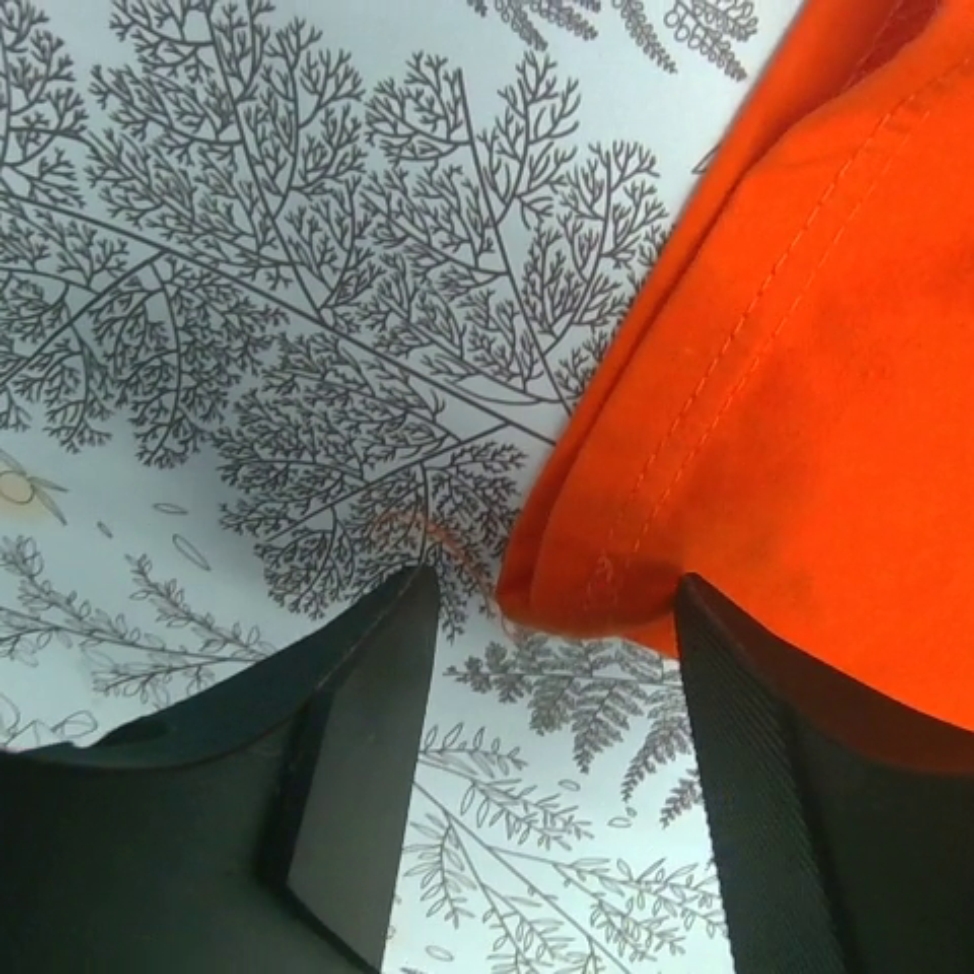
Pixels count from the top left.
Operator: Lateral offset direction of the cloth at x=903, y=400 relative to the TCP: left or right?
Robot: Going by the photo, right.
